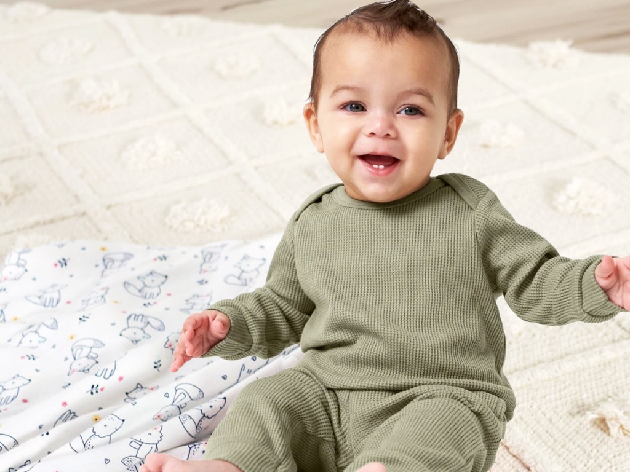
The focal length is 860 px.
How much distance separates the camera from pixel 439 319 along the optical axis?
3.09 ft

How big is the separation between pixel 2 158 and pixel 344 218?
1.20 metres

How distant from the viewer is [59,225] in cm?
171

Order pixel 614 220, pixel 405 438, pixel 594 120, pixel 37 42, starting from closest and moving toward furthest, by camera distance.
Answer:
pixel 405 438 < pixel 614 220 < pixel 594 120 < pixel 37 42

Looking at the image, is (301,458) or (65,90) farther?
(65,90)

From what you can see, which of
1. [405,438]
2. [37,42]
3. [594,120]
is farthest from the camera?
[37,42]

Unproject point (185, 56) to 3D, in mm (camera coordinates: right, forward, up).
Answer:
(-347, 2314, 481)

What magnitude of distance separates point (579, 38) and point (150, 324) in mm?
1594

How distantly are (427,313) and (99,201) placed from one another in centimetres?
103

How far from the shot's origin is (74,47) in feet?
7.77

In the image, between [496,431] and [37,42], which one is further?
[37,42]

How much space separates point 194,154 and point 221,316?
0.99 meters

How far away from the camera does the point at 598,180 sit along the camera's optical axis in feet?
5.78

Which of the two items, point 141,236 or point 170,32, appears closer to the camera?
point 141,236

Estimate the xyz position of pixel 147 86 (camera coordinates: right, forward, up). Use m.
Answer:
(-0.42, 2.19, 0.38)

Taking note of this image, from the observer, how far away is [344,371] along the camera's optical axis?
0.97 metres

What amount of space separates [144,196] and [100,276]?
14.7 inches

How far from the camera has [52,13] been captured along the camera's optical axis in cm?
259

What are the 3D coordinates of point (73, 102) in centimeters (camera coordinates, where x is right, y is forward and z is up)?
(-59, 212, 33)

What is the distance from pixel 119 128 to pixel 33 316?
0.79m

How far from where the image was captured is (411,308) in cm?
94

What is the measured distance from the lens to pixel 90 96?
83.7 inches

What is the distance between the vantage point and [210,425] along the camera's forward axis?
3.66 feet
